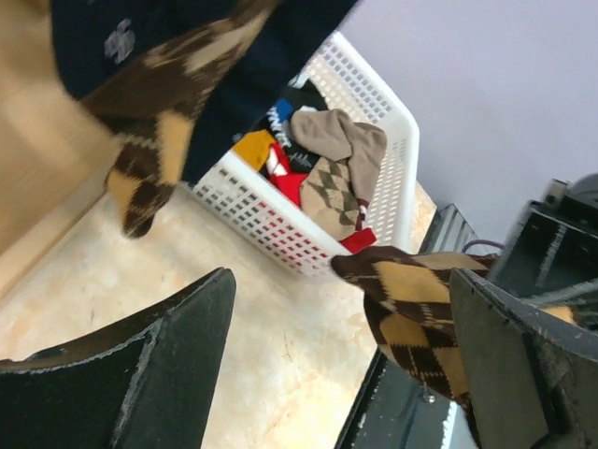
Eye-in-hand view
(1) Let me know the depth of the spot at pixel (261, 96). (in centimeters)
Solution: 23.7 cm
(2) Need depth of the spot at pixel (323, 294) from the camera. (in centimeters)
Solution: 45.6 cm
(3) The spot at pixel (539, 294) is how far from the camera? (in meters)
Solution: 0.196 m
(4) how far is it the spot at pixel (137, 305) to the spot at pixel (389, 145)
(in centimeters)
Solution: 40.6 cm
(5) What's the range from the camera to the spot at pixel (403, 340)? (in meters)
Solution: 0.211 m
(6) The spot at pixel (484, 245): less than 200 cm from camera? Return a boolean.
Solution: True
